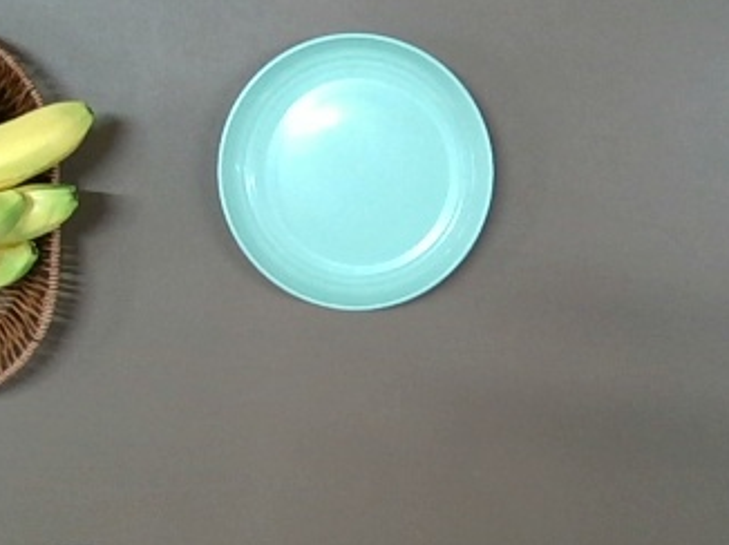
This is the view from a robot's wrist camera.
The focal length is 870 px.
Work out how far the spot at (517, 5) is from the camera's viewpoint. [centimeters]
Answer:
Approximately 63.3 centimeters.
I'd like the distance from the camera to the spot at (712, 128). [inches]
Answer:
Approximately 25.2 inches.
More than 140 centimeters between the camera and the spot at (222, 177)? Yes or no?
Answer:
No.
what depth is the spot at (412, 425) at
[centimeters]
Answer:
Approximately 68.1 centimeters.
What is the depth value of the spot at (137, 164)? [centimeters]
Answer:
Approximately 66.1 centimeters.
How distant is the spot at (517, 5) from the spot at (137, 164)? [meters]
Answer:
Approximately 0.306 meters.
